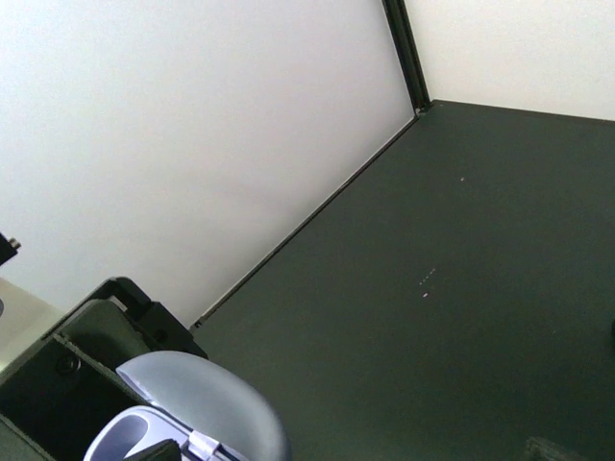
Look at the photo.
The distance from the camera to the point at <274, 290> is 65 centimeters.
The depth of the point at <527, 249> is 51 centimeters.
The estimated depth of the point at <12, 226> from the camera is 55 centimeters.
